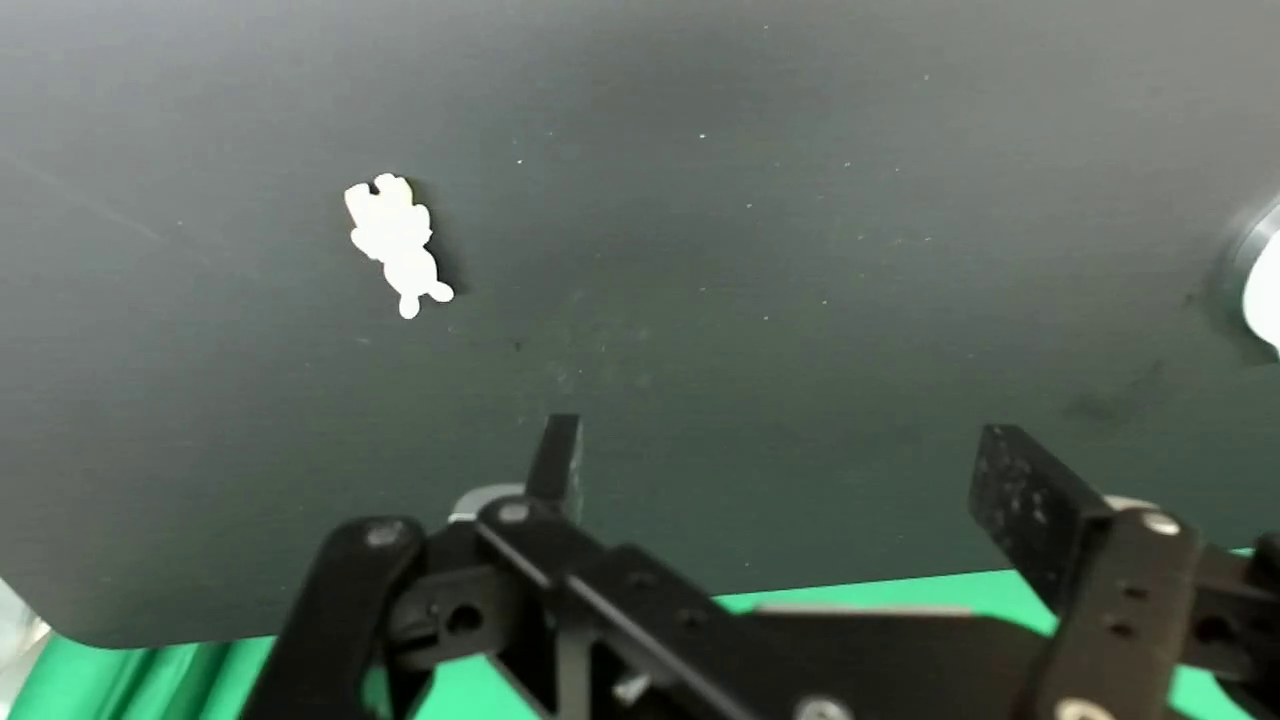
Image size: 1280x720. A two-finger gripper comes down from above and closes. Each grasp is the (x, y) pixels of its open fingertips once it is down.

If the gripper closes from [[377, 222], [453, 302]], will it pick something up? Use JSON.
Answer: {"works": false, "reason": "finger_hits_object"}

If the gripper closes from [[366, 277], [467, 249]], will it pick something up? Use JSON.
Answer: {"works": true}

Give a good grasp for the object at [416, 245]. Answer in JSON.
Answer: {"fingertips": [[340, 236], [456, 253]]}

